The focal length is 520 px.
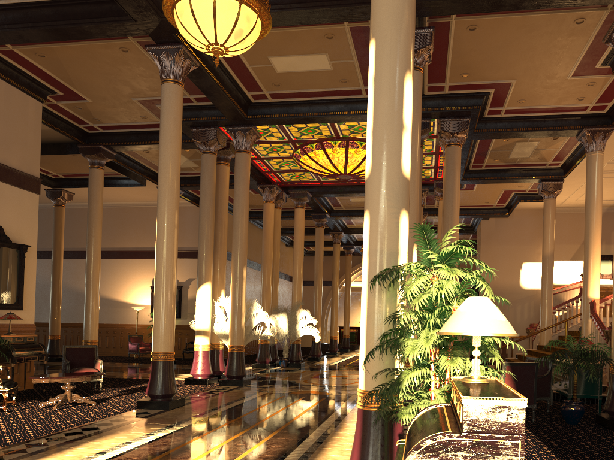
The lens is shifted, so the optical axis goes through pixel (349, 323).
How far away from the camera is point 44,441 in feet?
19.9

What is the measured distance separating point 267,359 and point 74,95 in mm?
8860

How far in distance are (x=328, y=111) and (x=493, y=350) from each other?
30.0 ft

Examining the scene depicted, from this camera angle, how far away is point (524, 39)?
8633 millimetres

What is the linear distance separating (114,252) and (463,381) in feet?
70.7

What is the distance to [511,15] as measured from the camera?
312 inches

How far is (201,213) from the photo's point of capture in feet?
39.5

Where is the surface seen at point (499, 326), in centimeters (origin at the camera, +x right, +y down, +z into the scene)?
(75, 2, 256)

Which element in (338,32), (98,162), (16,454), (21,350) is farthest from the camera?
(98,162)

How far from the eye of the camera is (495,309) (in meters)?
2.64

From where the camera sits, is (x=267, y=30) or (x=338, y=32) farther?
(x=338, y=32)

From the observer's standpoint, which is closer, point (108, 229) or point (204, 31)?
point (204, 31)

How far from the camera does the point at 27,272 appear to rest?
34.5ft

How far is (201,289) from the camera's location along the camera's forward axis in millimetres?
12002

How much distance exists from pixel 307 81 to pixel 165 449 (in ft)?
25.3

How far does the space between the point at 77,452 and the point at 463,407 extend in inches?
195

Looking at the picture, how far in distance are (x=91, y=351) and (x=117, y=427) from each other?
4558mm

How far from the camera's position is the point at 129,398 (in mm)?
9660

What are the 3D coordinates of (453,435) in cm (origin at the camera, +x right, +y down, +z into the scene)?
(42, 45, 207)

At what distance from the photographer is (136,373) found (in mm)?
14318

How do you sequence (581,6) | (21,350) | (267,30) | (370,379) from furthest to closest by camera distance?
(21,350), (581,6), (267,30), (370,379)

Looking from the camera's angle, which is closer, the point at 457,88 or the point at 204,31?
the point at 204,31

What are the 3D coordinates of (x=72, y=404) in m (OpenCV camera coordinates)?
(-4.62, 1.38, 8.78)
